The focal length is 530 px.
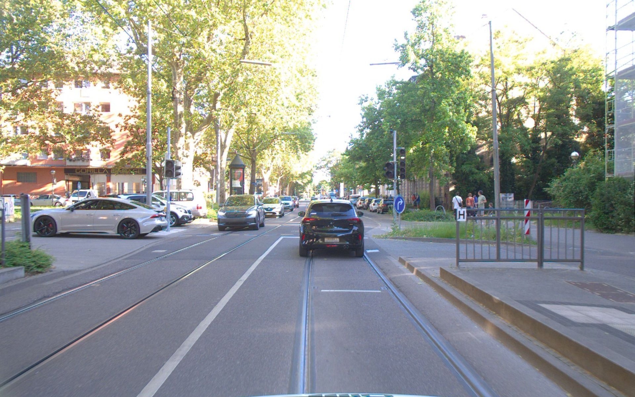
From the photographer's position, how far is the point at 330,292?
8.56 m

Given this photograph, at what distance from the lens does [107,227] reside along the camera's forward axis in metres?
19.4

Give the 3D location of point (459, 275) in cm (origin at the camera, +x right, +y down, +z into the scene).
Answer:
(212, 119, 827)

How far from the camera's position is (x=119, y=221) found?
63.6ft

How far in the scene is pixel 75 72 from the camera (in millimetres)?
45574

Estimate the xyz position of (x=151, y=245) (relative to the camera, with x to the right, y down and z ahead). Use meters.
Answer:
(-5.61, 1.57, 17.52)

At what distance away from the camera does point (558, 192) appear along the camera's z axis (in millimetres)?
26824

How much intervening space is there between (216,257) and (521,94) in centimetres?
3915

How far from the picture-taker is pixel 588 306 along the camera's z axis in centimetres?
606

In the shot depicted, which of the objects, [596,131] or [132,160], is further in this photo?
[132,160]

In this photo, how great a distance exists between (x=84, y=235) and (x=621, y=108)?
72.4ft

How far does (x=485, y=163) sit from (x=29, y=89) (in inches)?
1902

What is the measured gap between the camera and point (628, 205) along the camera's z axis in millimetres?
20518

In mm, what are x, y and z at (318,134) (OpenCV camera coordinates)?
(-496, -8009, 74344)

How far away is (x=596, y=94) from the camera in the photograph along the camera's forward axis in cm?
4484

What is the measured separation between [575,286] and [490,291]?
59.1 inches

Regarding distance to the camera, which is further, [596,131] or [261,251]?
[596,131]

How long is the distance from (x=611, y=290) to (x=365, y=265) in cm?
565

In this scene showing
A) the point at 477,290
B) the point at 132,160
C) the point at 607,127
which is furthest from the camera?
the point at 132,160

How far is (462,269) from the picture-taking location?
8.83m

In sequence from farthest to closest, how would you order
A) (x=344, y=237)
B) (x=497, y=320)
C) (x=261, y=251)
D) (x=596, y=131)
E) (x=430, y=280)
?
1. (x=596, y=131)
2. (x=261, y=251)
3. (x=344, y=237)
4. (x=430, y=280)
5. (x=497, y=320)

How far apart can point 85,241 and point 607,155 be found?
21.3 metres

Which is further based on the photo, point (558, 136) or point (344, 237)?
point (558, 136)
